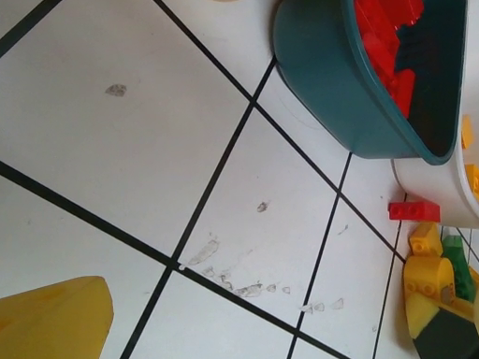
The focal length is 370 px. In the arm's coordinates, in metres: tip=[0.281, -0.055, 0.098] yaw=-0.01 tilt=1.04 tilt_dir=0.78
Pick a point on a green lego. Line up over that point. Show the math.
Green lego: at (452, 243)
Spot straight below the gripper: (124, 271)
Error right in the picture: about 0.353 m
Error up in the picture: about 0.006 m
Picture right, in the arm's axes = (cos(yaw), sin(yaw)) = (cos(-0.01), sin(-0.01)) = (1.000, -0.010)
Picture up, in the arm's axes = (-sin(yaw), cos(yaw)) = (0.010, 1.000)
Move = error right * picture right + error up * picture up = 0.353 * (1.000, -0.010) + 0.006 * (0.010, 1.000) = (0.353, 0.002) m
Goal = tip + move = (0.281, -0.055) + (0.353, 0.002) = (0.634, -0.053) m
Length of the move = sqrt(0.353^2 + 0.002^2) = 0.353 m
Lined up before the move (within 0.02 m)? 0.353 >= 0.02, so no
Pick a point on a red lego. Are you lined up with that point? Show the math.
Red lego: at (423, 210)
Spot straight below the gripper: (124, 271)
Error right in the picture: about 0.238 m
Error up in the picture: about 0.034 m
Picture right, in the arm's axes = (cos(yaw), sin(yaw)) = (cos(-0.01), sin(-0.01)) = (1.000, -0.010)
Picture up, in the arm's axes = (-sin(yaw), cos(yaw)) = (0.010, 1.000)
Move = error right * picture right + error up * picture up = 0.238 * (1.000, -0.010) + 0.034 * (0.010, 1.000) = (0.238, 0.032) m
Goal = tip + move = (0.281, -0.055) + (0.238, 0.032) = (0.519, -0.023) m
Length of the move = sqrt(0.238^2 + 0.032^2) = 0.240 m
Lined up (within 0.02 m)? 0.240 >= 0.02, so no
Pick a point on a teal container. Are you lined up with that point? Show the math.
Teal container: at (325, 67)
Spot straight below the gripper: (124, 271)
Error right in the picture: about 0.082 m
Error up in the picture: about 0.106 m
Picture right, in the arm's axes = (cos(yaw), sin(yaw)) = (cos(-0.01), sin(-0.01)) = (1.000, -0.010)
Picture up, in the arm's axes = (-sin(yaw), cos(yaw)) = (0.010, 1.000)
Move = error right * picture right + error up * picture up = 0.082 * (1.000, -0.010) + 0.106 * (0.010, 1.000) = (0.083, 0.105) m
Goal = tip + move = (0.281, -0.055) + (0.083, 0.105) = (0.364, 0.050) m
Length of the move = sqrt(0.083^2 + 0.105^2) = 0.134 m
Lined up (within 0.02 m)? 0.134 >= 0.02, so no
